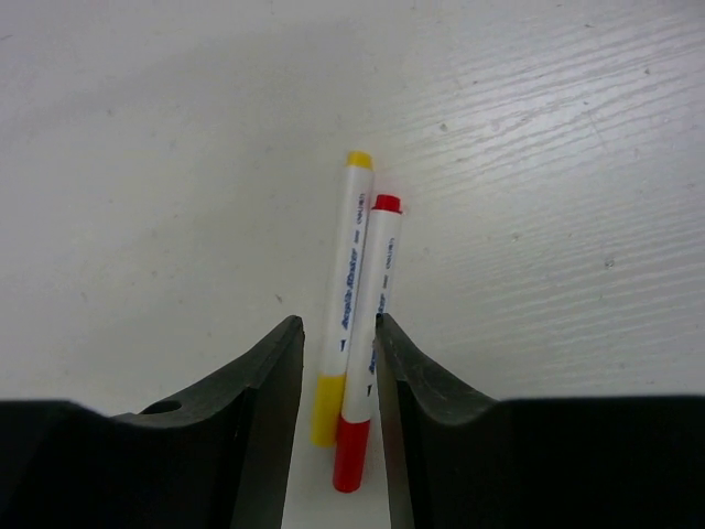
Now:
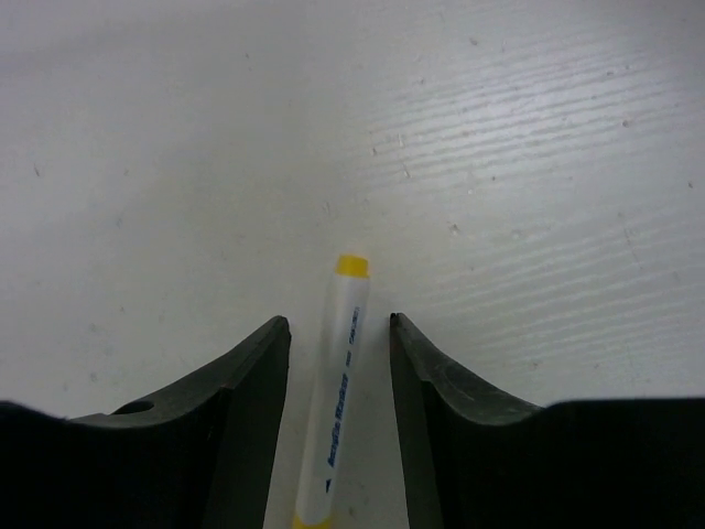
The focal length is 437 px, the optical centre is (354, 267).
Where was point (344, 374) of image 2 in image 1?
[352, 250]
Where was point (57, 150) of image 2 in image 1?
[122, 90]
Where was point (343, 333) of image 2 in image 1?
[351, 216]
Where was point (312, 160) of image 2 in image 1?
[323, 77]
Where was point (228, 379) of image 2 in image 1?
on the gripper
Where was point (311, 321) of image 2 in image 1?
[325, 211]
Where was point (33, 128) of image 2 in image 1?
[103, 75]
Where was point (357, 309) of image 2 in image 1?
[362, 195]
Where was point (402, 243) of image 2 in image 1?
[399, 139]
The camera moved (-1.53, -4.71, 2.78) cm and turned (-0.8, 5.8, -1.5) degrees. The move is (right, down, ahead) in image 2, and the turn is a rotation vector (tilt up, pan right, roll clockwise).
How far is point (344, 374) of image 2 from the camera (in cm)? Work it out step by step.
Match in image 1: (352, 250)
Lens distortion: small
Without the rotation = (352, 250) rotated by (0.8, -5.8, 1.5) degrees = (308, 243)
Disparity in y = 243 - 374 = -131 px
Pixels from centre = 243 - 267 = -24 px
Depth = (focal length * move down - pixels from centre * move ahead) / disparity = (437 * (-4.71) - (-24) * 2.78) / (-131) = (-2058.27 - (-66.72)) / (-131) = -1991.55 / (-131) = 15.2 cm
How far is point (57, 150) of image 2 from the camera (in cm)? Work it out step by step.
Match in image 1: (122, 90)
Lens distortion: small
Without the rotation = (122, 90) rotated by (0.8, -5.8, 1.5) degrees = (65, 65)
Disparity in y = 65 - 150 = -85 px
Pixels from centre = 65 - 267 = -202 px
Depth = (focal length * move down - pixels from centre * move ahead) / disparity = (437 * (-4.71) - (-202) * 2.78) / (-85) = (-2058.27 - (-561.56)) / (-85) = -1496.71 / (-85) = 17.6 cm
